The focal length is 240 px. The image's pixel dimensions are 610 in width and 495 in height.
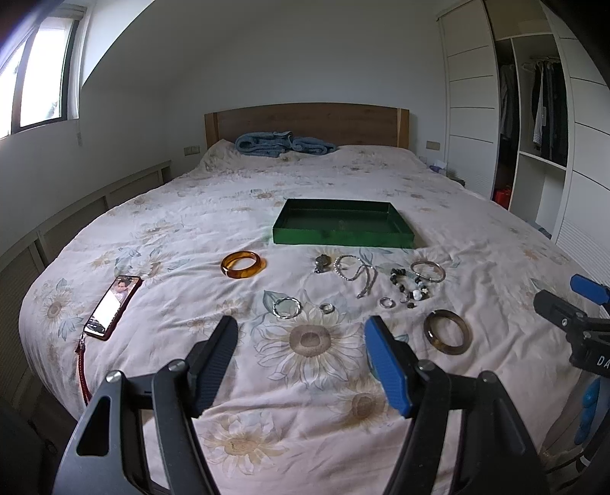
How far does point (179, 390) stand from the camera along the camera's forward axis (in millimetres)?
61

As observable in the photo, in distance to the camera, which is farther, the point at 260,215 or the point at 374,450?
the point at 260,215

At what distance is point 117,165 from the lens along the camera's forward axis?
1217mm

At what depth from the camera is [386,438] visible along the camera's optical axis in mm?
165

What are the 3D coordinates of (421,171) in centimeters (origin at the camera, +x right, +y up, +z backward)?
(77.1, 54.4, -129.7)

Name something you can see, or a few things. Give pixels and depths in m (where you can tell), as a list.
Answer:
- silver chain (356, 273)
- twisted silver ring (286, 307)
- beaded bracelet (410, 286)
- blue folded blanket (282, 143): 1.593 m
- green tray (343, 239): 0.472 m
- amber bangle (243, 265)

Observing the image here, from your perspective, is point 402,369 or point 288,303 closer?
point 402,369

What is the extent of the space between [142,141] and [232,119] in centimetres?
82.8

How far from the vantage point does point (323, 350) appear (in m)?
0.26

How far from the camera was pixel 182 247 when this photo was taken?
1.618ft

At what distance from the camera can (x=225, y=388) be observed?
0.23 metres

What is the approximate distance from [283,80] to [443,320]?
7.119 ft

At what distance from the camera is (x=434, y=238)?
1.624ft

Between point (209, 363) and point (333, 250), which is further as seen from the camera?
point (333, 250)

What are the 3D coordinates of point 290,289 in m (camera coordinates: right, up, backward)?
(-0.018, -0.053, -0.365)

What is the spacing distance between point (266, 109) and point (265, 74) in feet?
1.22

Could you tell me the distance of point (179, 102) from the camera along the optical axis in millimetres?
1660

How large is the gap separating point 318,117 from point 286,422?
209.7 centimetres
